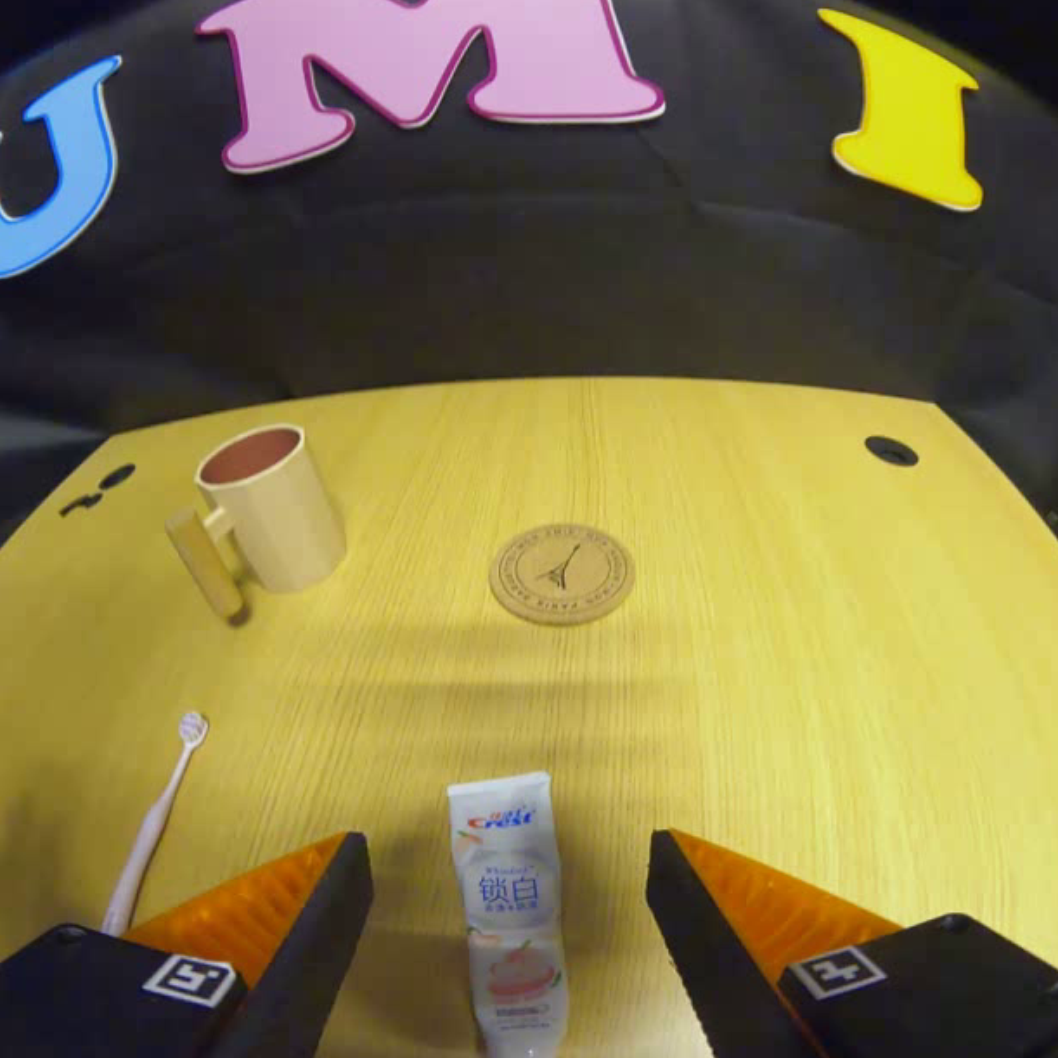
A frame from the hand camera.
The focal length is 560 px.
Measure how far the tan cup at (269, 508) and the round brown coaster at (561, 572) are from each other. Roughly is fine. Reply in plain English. From the tan cup at (269, 508) to the round brown coaster at (561, 572) it is 197 millimetres.
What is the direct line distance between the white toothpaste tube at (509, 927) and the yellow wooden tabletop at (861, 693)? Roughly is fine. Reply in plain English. In the real scene, the white toothpaste tube at (509, 927) and the yellow wooden tabletop at (861, 693) are separated by 231 millimetres, point to point.
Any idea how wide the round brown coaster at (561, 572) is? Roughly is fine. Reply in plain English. The width across the round brown coaster at (561, 572) works out to 93 millimetres.
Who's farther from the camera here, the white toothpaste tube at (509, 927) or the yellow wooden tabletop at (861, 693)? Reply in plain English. Between the yellow wooden tabletop at (861, 693) and the white toothpaste tube at (509, 927), the one that lies farther from the camera is the yellow wooden tabletop.
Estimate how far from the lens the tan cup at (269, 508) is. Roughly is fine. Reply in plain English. In camera coordinates, the tan cup at (269, 508) has a depth of 333 millimetres.
